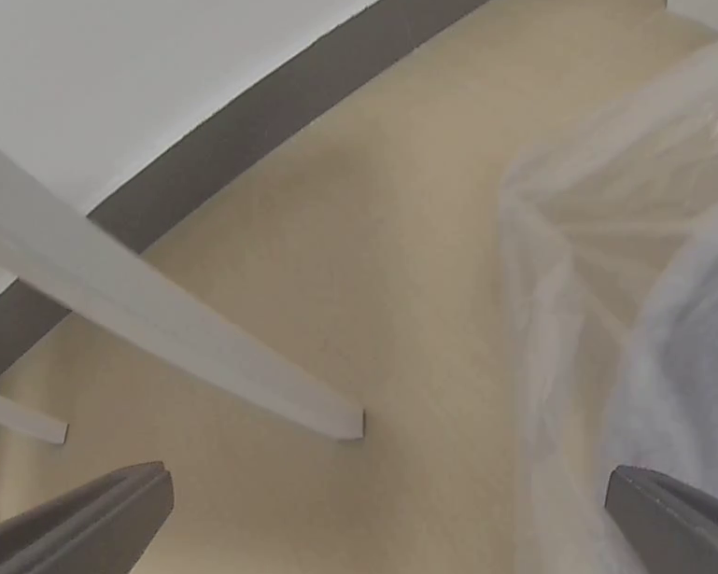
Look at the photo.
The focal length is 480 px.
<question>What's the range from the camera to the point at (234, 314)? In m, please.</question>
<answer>About 0.503 metres.</answer>
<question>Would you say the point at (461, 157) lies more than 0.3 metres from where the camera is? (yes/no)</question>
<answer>Yes.</answer>
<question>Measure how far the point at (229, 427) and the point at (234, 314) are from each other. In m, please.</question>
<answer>About 0.120 metres.</answer>
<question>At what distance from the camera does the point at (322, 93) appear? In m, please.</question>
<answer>About 0.575 metres.</answer>
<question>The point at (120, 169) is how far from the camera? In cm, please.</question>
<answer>About 51.9 centimetres.</answer>
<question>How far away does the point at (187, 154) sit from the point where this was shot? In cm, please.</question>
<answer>About 54.3 centimetres.</answer>
